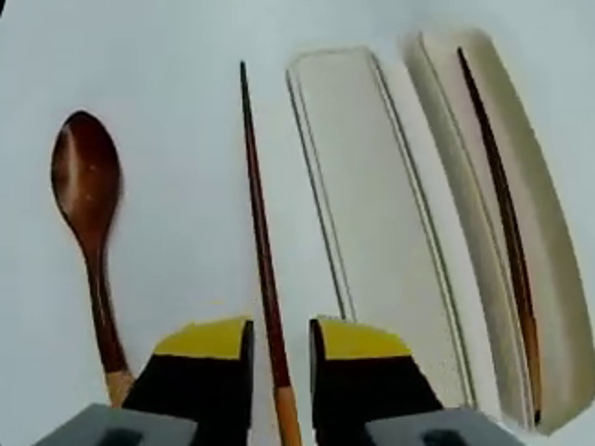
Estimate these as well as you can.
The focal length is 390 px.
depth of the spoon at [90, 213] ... 6.6in.
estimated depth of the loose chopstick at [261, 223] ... 7.3in.
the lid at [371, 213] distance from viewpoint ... 7.5in.
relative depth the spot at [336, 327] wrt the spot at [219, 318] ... -2.8in.
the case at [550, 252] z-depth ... 6.9in.
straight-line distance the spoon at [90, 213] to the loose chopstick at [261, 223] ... 3.3in.
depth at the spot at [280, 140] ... 7.8in.
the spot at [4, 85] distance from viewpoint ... 7.5in.
